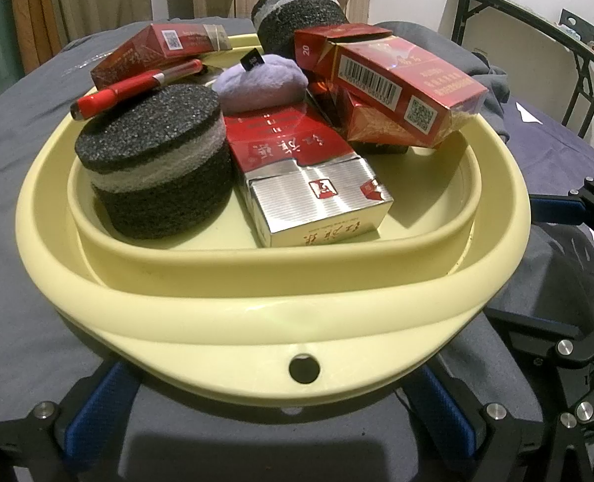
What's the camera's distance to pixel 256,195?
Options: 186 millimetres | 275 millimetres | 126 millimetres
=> 126 millimetres
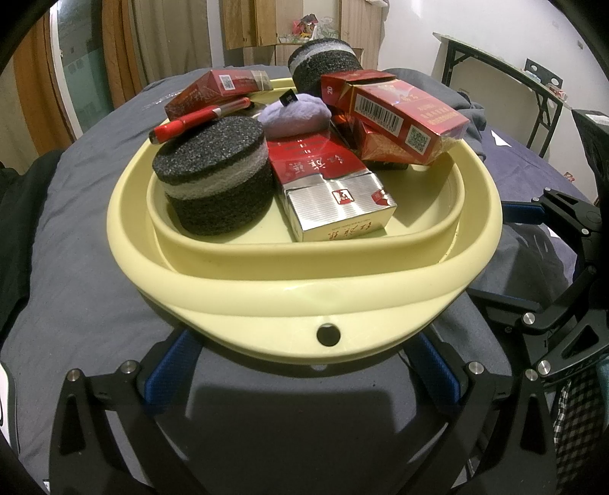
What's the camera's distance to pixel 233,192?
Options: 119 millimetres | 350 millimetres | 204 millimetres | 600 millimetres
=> 119 millimetres
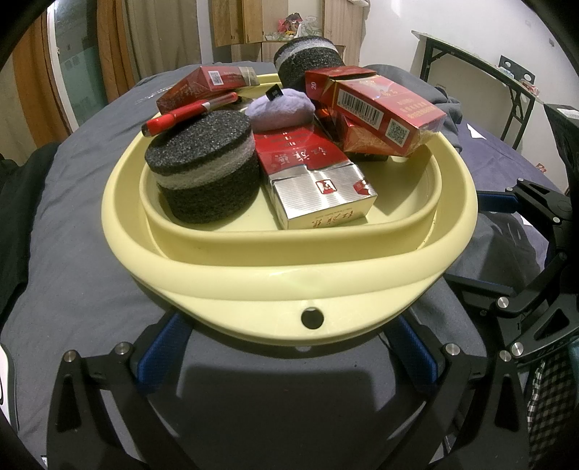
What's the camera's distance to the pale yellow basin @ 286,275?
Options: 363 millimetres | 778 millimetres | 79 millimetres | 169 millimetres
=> 79 millimetres
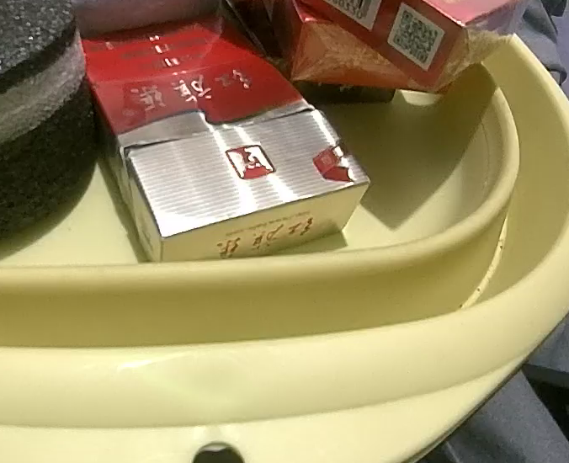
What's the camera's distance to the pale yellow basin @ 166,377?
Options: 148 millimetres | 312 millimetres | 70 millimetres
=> 70 millimetres
